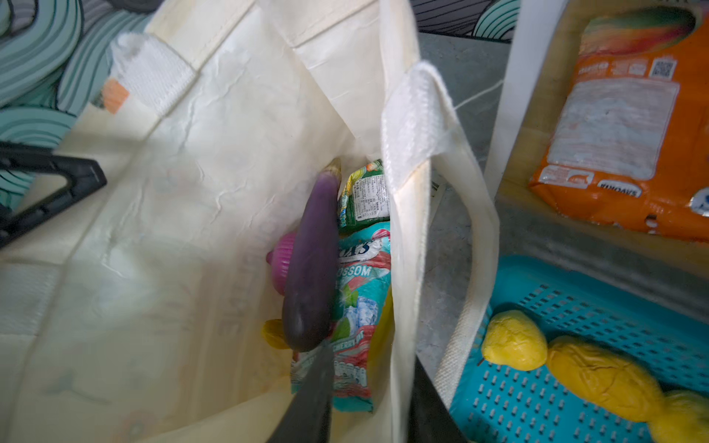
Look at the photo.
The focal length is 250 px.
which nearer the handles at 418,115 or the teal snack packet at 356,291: The handles.
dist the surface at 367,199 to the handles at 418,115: 7 inches.
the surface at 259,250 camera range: 11 inches.
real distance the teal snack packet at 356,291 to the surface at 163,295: 6 inches.
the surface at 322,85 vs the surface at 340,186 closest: The surface at 322,85.
